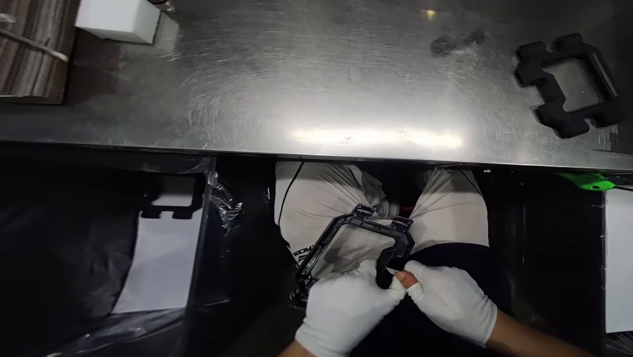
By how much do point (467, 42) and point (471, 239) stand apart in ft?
1.51

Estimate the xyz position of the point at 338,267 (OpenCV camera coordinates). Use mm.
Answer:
(37, 213, 408)

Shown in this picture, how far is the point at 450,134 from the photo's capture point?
0.753 feet

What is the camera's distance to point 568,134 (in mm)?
163

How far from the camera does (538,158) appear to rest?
18.6cm

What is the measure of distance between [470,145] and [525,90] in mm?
142

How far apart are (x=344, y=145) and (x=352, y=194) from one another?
7.86 inches

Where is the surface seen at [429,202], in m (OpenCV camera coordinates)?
(0.243, 0.080, 0.436)

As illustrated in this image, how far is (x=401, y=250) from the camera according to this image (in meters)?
0.31

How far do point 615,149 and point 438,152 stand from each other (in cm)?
28.2

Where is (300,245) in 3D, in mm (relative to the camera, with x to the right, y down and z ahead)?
(-26, 163, 448)

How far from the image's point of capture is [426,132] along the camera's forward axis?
0.24 metres

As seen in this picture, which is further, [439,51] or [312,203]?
[312,203]

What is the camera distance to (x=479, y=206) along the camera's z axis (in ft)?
1.23

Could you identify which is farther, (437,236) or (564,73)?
(437,236)

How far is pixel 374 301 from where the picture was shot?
264 mm

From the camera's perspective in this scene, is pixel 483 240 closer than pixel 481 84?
No

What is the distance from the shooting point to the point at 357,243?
398 mm

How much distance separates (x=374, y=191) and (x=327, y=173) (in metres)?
0.19

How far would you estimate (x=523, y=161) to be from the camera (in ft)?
0.63

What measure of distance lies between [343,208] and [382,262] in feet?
0.50
